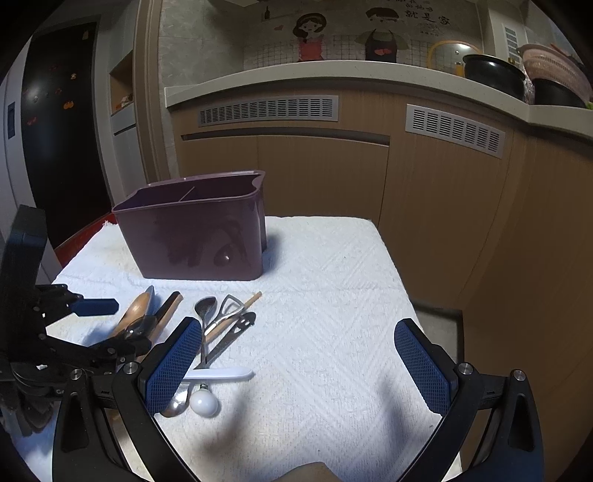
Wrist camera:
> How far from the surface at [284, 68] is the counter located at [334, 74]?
It's about 15.5 centimetres.
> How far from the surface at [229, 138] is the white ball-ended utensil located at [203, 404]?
It's about 85.2 centimetres.
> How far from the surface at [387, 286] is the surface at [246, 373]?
It's about 18.1 centimetres.
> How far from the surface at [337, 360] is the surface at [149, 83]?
It's about 116.8 centimetres.
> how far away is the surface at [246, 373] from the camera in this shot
16.3 centimetres, roughly.
